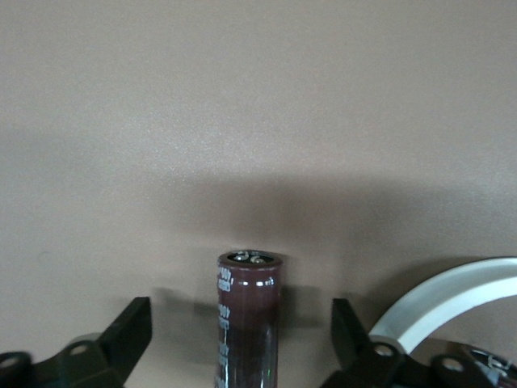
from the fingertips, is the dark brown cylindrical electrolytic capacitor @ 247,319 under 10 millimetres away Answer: nope
